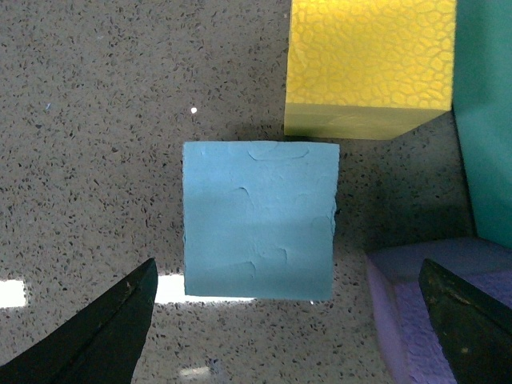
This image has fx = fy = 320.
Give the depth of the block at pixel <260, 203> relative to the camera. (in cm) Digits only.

11.5

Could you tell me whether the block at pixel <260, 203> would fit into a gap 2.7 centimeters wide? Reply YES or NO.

NO

